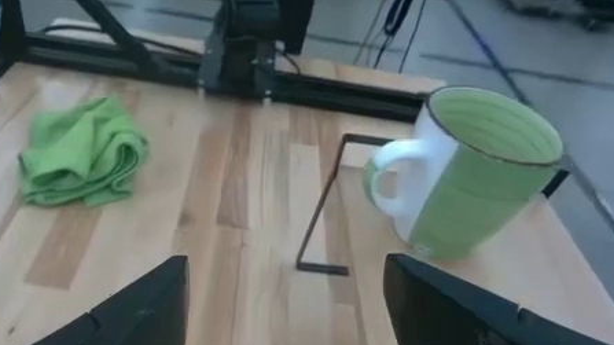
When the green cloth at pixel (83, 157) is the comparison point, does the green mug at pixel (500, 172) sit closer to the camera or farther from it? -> Closer.
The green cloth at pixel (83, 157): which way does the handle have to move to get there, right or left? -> Left.
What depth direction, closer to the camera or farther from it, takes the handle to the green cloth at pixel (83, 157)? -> Farther.
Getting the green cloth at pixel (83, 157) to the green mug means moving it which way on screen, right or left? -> Right.
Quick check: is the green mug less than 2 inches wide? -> No.
